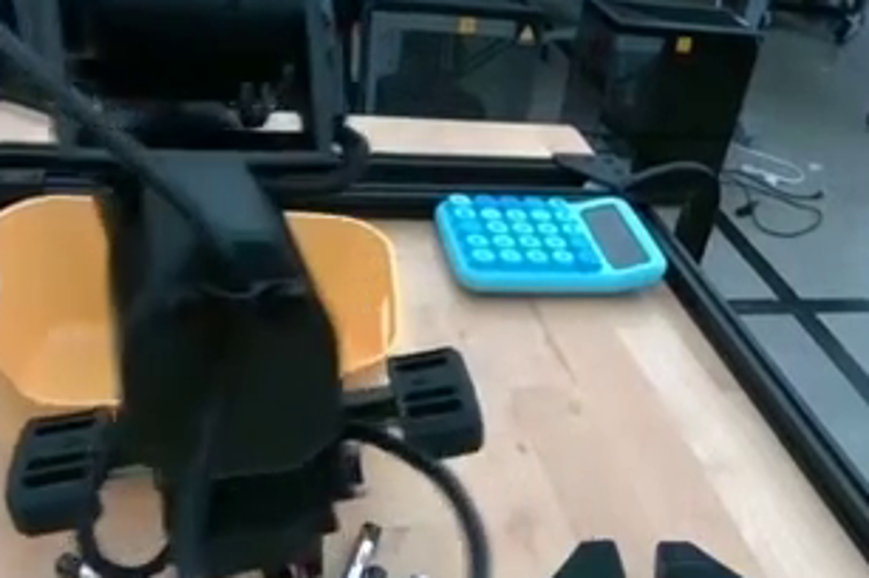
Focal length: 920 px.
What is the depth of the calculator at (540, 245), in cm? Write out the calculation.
True size: about 15.9 cm
Edge pixels: (442, 245), (655, 245)
Size in the image = 655 - 442 = 213 px
Distance from the camera = focal length * true size / size in the image = 920 * 15.9 / 213 = 68.7 cm
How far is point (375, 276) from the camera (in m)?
0.522
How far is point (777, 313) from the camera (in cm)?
238.8
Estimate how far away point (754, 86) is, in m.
3.742
